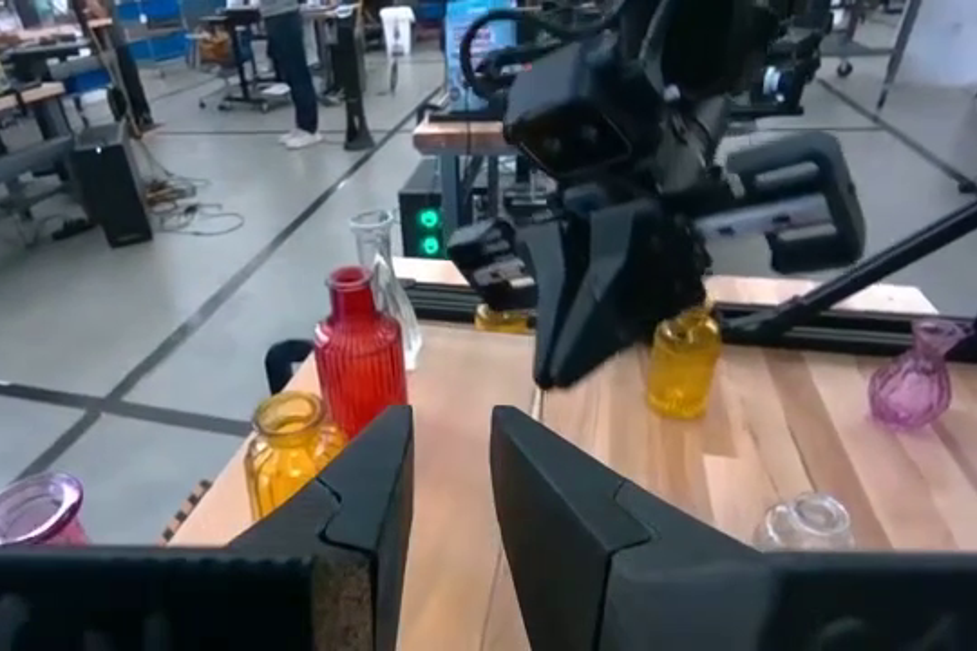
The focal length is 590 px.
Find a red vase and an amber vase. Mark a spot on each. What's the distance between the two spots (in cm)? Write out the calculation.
Red vase: pixel (359, 333), depth ≈ 36.9 cm
Amber vase: pixel (299, 442), depth ≈ 27.9 cm
Difference in the image plane ≈ 5.5 cm
Depth difference = 36.9 − 27.9 = 9.0 cm
Distance = √(difference in the image plane² + depth difference²) = √(5.5² + 9.0²) = 10.5 cm
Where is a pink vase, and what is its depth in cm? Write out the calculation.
Pixel: (910, 386)
Edge pixels: (900, 429), (929, 319)
Apparent size = √((929 − 900)² + (429 − 319)²) = 114 px
Actual size ≈ 11.3 cm
Depth = focal length × actual size / apparent size = 590 × 11.3 / 114 = 58.5 cm
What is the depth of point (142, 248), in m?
3.494
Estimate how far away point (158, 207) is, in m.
4.109
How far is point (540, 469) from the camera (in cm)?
7.8
